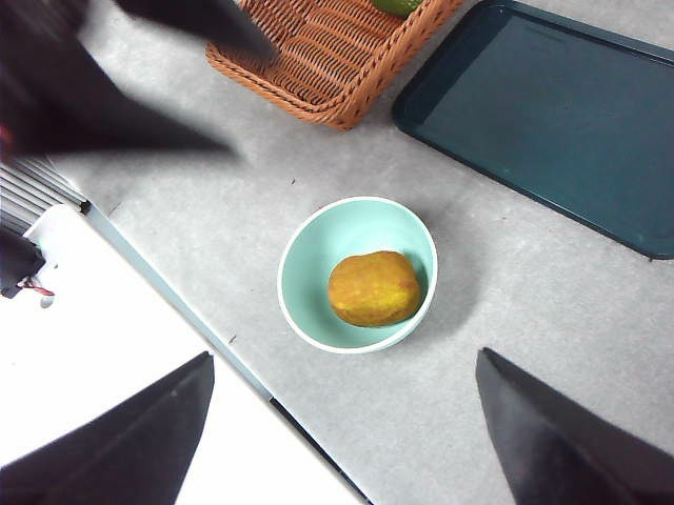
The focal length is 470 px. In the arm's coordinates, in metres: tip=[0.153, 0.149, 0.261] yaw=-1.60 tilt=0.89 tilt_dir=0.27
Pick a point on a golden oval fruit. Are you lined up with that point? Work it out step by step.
Golden oval fruit: at (373, 289)
Spot straight below the gripper: (465, 445)
Error right in the image ≈ -0.048 m
Error up in the image ≈ 0.100 m
Image right, in the arm's axes = (cos(yaw), sin(yaw)) = (cos(-1.60), sin(-1.60)) = (-0.029, -1.000)
Image up, in the arm's axes = (-sin(yaw), cos(yaw)) = (1.000, -0.029)
Move = error right × image right + error up × image up = -0.048 × (-0.029, -1.000) + 0.100 × (1.000, -0.029) = (0.101, 0.045) m
Target = tip + move = (0.153, 0.149) + (0.101, 0.045) = (0.254, 0.194) m
Length of the move = √(0.101² + 0.045²) = 0.111 m
Lined up (within 0.02 m)? 0.111 ≥ 0.02, so no
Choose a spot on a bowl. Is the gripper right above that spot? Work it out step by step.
Bowl: at (306, 263)
Spot straight below the gripper: (465, 445)
Error right in the image ≈ -0.104 m
Error up in the image ≈ 0.132 m
Image right, in the arm's axes = (cos(yaw), sin(yaw)) = (cos(-1.60), sin(-1.60)) = (-0.029, -1.000)
Image up, in the arm's axes = (-sin(yaw), cos(yaw)) = (1.000, -0.029)
Move = error right × image right + error up × image up = -0.104 × (-0.029, -1.000) + 0.132 × (1.000, -0.029) = (0.135, 0.100) m
Target = tip + move = (0.153, 0.149) + (0.135, 0.100) = (0.288, 0.249) m
Length of the move = √(0.135² + 0.100²) = 0.168 m
Lined up (within 0.02 m)? 0.168 ≥ 0.02, so no
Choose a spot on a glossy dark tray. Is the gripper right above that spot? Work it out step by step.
Glossy dark tray: at (557, 116)
Spot straight below the gripper: (465, 445)
Error right in the image ≈ 0.103 m
Error up in the image ≈ 0.248 m
Image right, in the arm's axes = (cos(yaw), sin(yaw)) = (cos(-1.60), sin(-1.60)) = (-0.029, -1.000)
Image up, in the arm's axes = (-sin(yaw), cos(yaw)) = (1.000, -0.029)
Move = error right × image right + error up × image up = 0.103 × (-0.029, -1.000) + 0.248 × (1.000, -0.029) = (0.245, -0.110) m
Target = tip + move = (0.153, 0.149) + (0.245, -0.110) = (0.398, 0.039) m
Length of the move = √(0.245² + (-0.110)²) = 0.269 m
Lined up (within 0.02 m)? 0.269 ≥ 0.02, so no
